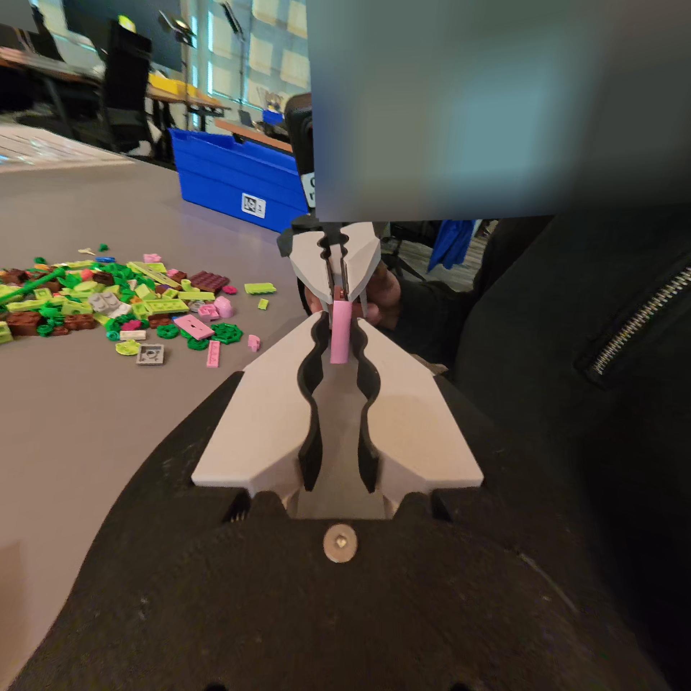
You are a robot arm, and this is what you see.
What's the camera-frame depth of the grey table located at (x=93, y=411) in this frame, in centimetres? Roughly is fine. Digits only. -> 18
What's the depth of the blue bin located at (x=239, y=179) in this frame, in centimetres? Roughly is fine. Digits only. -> 48
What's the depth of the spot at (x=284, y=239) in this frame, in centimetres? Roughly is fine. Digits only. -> 23
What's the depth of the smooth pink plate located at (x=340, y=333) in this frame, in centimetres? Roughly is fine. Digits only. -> 15
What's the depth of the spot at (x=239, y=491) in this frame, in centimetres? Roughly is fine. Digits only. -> 6
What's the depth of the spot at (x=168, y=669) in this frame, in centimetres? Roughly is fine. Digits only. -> 4
